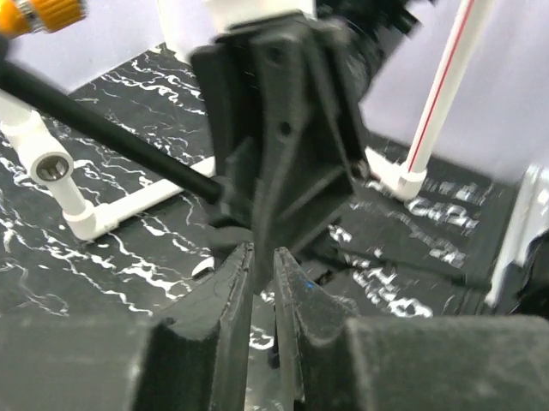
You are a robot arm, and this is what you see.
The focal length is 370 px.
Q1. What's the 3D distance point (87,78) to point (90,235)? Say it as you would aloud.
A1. forty centimetres

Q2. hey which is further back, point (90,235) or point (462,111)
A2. point (462,111)

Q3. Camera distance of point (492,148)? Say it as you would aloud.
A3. fifty-five centimetres

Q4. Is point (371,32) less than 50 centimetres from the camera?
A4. yes

